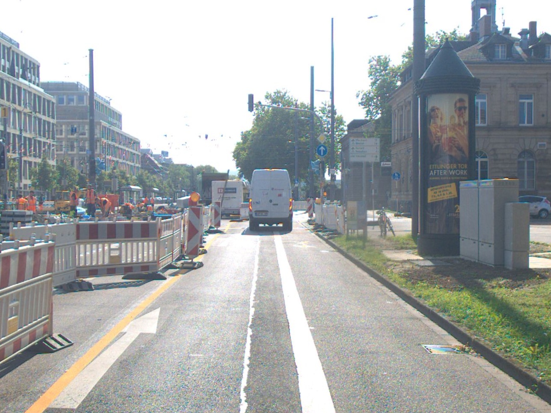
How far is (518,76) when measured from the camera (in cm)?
5273

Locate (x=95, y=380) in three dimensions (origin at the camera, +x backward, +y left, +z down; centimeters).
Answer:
(-606, 146, 135)

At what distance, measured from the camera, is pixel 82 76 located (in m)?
38.7

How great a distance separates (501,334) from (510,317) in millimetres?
977

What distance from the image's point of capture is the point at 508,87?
173 ft

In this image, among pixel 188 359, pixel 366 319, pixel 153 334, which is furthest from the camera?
pixel 366 319

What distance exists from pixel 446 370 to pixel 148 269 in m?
8.15

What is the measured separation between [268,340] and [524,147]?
159 ft

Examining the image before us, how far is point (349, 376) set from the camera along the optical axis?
21.2 feet

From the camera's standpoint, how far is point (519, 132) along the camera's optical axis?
52.6 metres

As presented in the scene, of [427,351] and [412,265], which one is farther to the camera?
[412,265]

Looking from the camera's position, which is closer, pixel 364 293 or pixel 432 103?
pixel 364 293

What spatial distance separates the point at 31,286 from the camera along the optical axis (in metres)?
6.77

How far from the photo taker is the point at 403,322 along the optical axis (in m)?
9.35

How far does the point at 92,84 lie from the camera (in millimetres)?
38716

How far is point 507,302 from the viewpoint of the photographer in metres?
9.71

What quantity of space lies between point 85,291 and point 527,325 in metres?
6.79

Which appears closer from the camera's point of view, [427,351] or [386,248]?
[427,351]

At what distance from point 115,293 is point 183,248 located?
22.7 feet

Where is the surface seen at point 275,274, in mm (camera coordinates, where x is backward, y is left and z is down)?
(-14912, -5, 1290)

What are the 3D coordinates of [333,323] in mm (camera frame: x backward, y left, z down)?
(-9209, -724, 1387)

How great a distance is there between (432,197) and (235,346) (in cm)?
1217

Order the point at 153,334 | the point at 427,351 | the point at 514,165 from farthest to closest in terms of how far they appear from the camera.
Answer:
the point at 514,165, the point at 153,334, the point at 427,351
